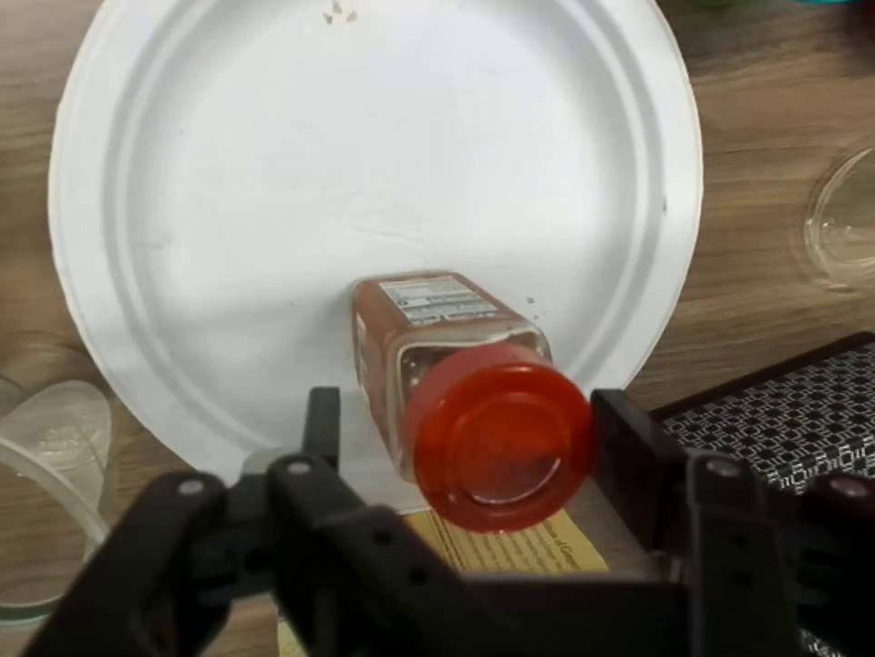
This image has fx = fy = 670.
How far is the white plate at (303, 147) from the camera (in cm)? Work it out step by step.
Actual size ≈ 21.7 cm
Edges: (55, 254), (691, 254)
Size in the image = 691 - 55 = 636 px
Distance from the camera = focal length * actual size / size in the image = 670 * 21.7 / 636 = 22.9 cm
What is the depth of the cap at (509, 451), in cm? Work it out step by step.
Actual size ≈ 4.4 cm
Edges: (421, 380), (569, 499)
Size in the image = sqrt((569 - 421)^2 + (499 - 380)^2) = 190 px
Distance from the camera = focal length * actual size / size in the image = 670 * 4.4 / 190 = 15.5 cm
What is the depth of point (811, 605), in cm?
11.5
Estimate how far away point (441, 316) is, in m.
0.185
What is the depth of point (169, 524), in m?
0.104
